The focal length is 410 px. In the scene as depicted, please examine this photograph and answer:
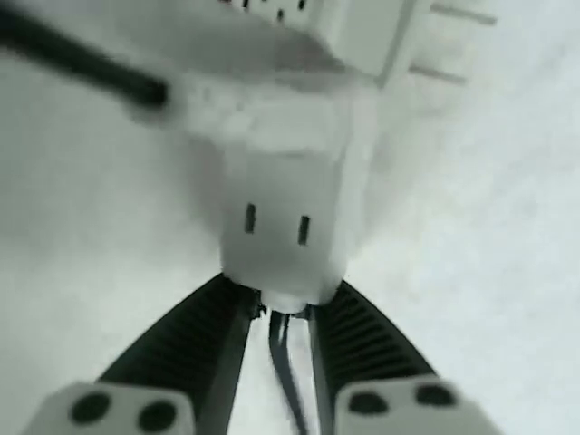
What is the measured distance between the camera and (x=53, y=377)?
14.9 centimetres

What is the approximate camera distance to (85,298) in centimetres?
13.1

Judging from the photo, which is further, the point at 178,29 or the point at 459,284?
the point at 459,284

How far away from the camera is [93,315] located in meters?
0.14

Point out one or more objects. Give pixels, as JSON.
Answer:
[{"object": "white outlet socket", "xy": [283, 227]}]

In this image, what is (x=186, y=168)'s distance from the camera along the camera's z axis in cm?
11.1

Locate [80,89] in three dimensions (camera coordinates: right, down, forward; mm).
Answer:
(-50, -30, 102)

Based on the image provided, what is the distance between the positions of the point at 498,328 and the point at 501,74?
82mm

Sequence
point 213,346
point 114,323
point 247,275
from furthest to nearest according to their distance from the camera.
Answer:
1. point 114,323
2. point 247,275
3. point 213,346

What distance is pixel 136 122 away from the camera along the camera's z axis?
10.5 cm

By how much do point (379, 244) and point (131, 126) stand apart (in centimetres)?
7.5

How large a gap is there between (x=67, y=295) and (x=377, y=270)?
97 mm

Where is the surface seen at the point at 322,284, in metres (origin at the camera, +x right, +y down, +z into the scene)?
(0.010, 0.020, 0.111)

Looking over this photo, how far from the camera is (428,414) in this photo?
0.237 ft

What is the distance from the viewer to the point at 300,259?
0.11m

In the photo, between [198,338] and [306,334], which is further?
[306,334]

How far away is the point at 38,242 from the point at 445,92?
0.12 meters

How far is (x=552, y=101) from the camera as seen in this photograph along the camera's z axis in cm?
10.2
